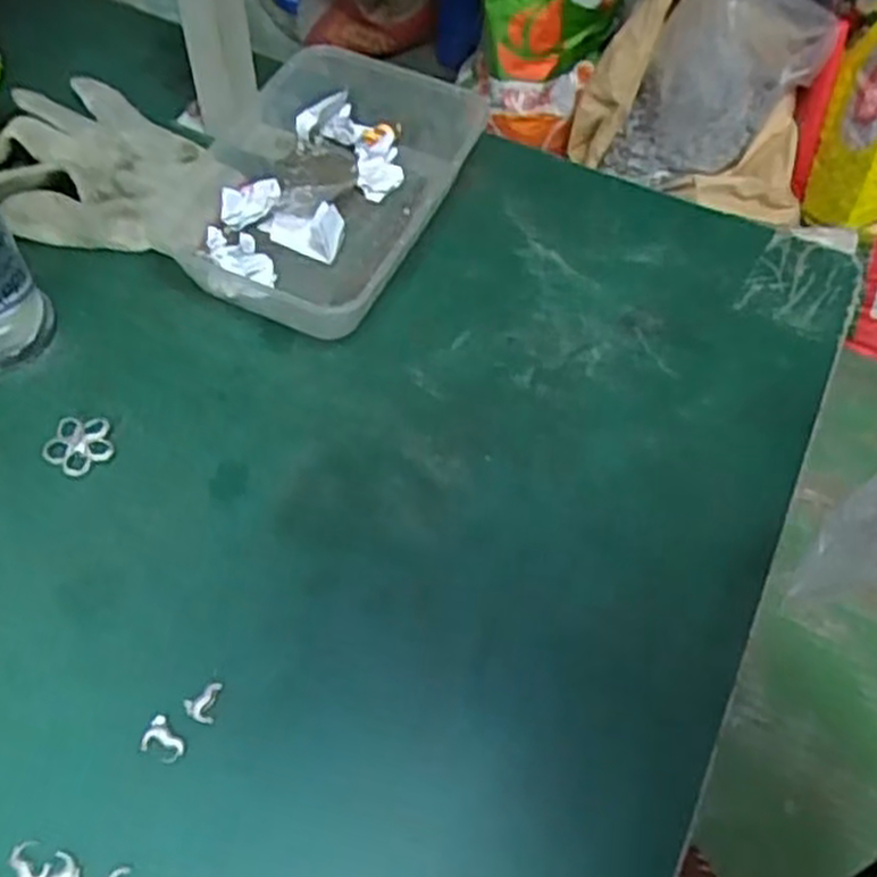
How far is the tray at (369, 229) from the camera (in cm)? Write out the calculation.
Opposite edges: (388, 63), (249, 311)
Physical span ≈ 19.5 cm
Apparent span = √((388 - 249)² + (311 - 63)²) = 284 px
Focal length ≈ 890 px
Distance = focal length × physical span / apparent span = 890 × 19.5 / 284 = 61.1 cm
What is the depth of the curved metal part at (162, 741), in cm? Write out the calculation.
Opposite edges: (144, 731), (185, 751)
Physical span ≈ 2.2 cm
Apparent span = √((185 - 144)² + (751 - 731)²) = 46 px
Distance = focal length × physical span / apparent span = 890 × 2.2 / 46 = 42.6 cm
